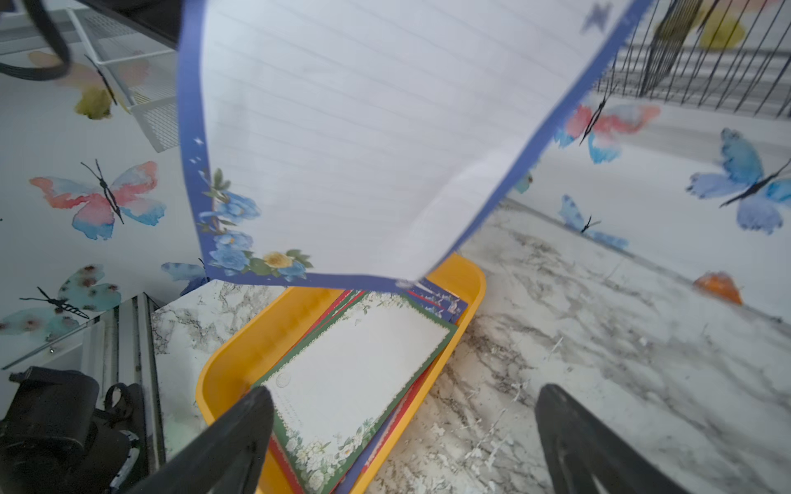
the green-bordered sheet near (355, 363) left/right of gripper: Left
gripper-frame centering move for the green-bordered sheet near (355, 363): 63 mm to the left / 230 mm down
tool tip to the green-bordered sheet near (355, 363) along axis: 221 mm
